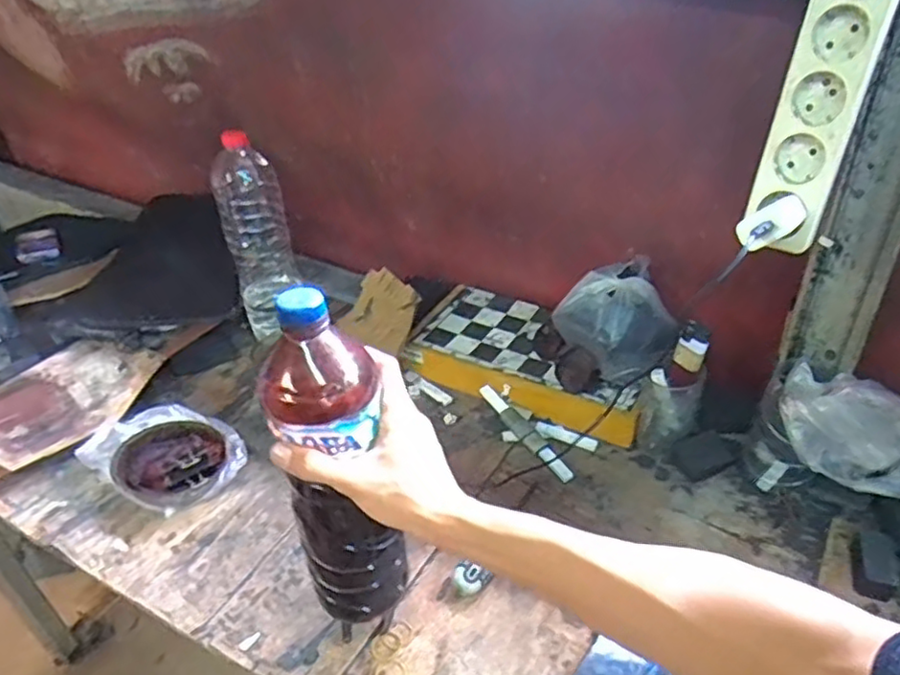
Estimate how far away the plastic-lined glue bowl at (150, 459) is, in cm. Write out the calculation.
Edges: (117, 421), (199, 502)
True size ≈ 14.1 cm
Size in the image = sqrt((199 - 117)^2 + (502 - 421)^2) = 115 px
Focal length ≈ 660 px
Depth = focal length * true size / size in the image = 660 * 14.1 / 115 = 80.9 cm
